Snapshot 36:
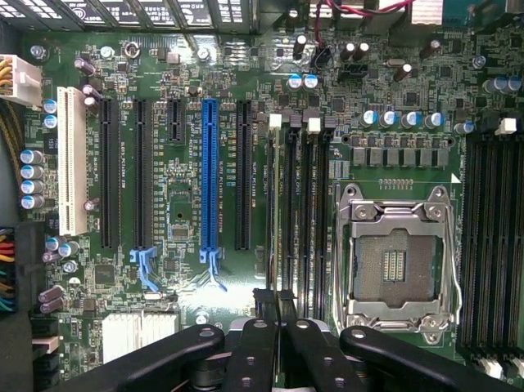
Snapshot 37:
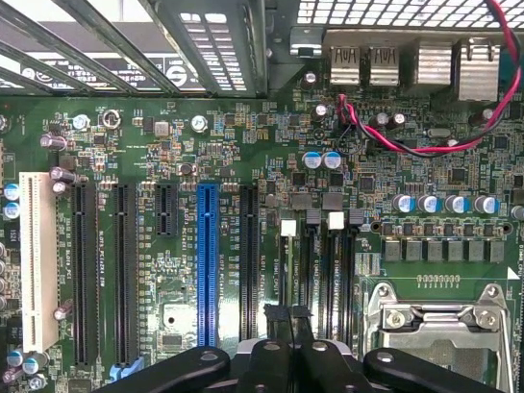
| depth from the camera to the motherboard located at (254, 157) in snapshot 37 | 7.4 in |
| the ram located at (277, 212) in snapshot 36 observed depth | 7.9 in |
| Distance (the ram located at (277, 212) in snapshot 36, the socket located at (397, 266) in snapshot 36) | 3.3 in |
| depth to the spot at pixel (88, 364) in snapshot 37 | 7.5 in |
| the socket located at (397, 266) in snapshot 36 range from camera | 8.0 in |
